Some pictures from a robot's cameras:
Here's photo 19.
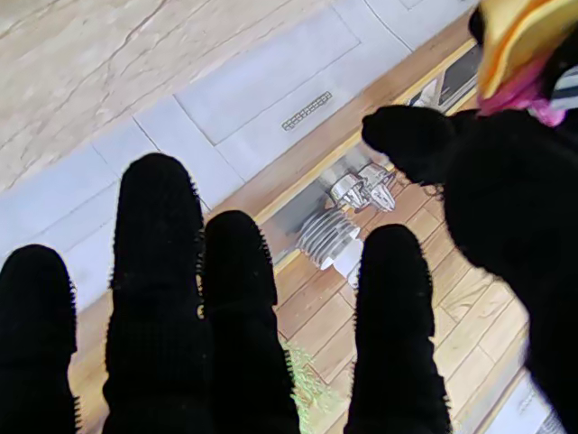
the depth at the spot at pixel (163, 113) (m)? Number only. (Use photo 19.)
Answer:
0.488
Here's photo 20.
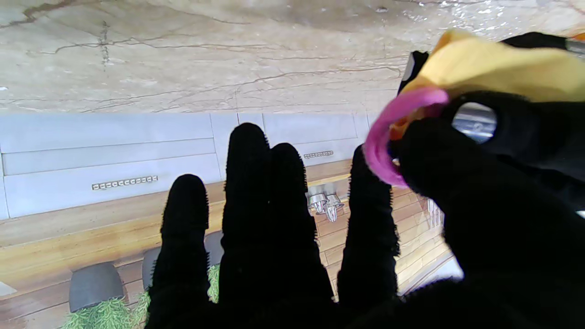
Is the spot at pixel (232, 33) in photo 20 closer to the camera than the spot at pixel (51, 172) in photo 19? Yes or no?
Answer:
Yes.
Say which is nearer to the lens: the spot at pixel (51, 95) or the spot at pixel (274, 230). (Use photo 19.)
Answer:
spot at pixel (51, 95)
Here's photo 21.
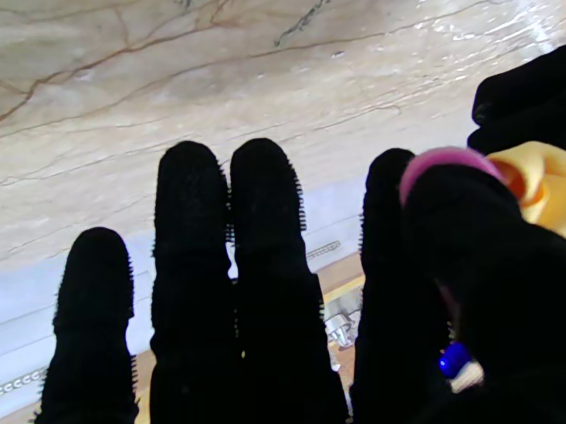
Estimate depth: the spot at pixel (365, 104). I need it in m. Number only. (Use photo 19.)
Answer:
0.590
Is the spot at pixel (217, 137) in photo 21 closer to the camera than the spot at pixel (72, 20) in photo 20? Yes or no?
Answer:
No.
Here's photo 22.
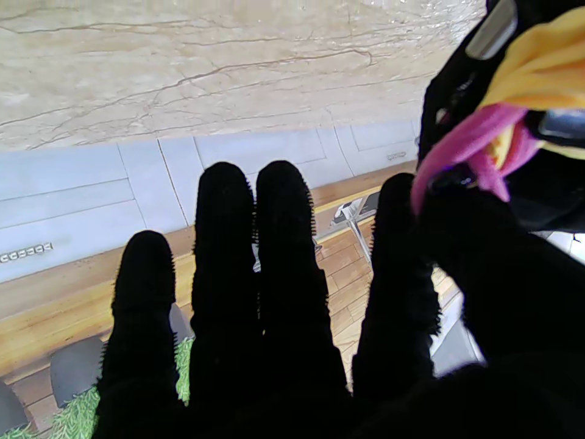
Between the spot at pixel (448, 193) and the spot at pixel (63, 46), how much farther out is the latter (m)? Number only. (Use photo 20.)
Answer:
0.105
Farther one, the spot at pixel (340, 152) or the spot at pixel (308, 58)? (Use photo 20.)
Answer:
spot at pixel (340, 152)
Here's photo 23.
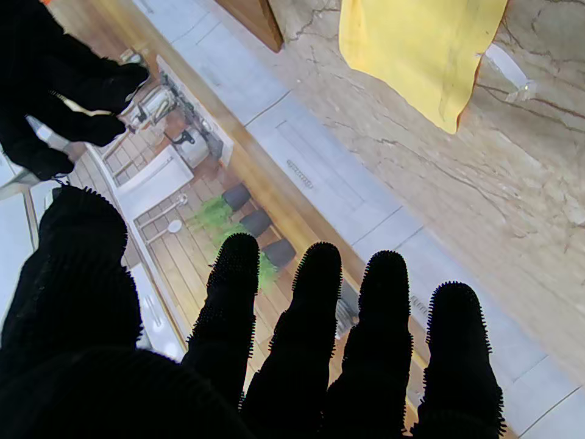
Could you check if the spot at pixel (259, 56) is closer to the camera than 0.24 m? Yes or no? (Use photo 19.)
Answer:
No.
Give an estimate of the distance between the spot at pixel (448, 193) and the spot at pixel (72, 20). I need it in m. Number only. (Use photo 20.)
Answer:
0.211
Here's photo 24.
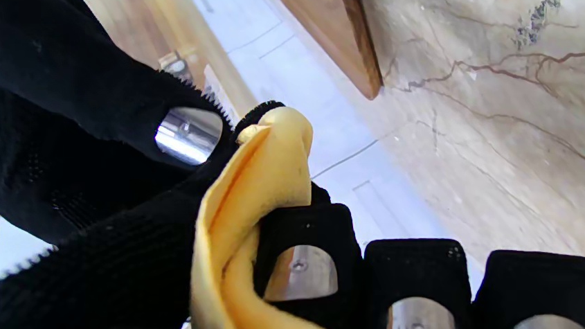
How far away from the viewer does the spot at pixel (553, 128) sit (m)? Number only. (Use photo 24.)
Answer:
0.158
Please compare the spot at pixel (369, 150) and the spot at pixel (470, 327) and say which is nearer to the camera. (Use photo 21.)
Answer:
spot at pixel (470, 327)
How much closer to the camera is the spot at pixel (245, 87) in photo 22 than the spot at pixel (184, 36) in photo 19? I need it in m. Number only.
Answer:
0.053
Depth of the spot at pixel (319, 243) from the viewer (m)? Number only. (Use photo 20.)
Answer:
0.490
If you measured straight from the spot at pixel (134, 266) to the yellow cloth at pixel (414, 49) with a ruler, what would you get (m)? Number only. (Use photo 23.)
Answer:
0.611
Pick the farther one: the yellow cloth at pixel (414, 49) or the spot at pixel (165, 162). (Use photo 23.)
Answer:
spot at pixel (165, 162)
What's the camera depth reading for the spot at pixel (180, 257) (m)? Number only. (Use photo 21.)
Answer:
0.100
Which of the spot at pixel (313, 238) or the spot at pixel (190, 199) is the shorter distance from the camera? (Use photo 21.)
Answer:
spot at pixel (190, 199)
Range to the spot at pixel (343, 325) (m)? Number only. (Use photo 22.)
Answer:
0.518
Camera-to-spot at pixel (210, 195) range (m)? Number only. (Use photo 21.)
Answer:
0.102
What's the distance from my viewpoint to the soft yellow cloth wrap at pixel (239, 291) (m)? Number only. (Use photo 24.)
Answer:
0.073
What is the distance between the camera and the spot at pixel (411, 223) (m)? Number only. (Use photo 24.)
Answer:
0.488
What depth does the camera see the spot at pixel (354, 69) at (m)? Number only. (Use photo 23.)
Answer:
0.388
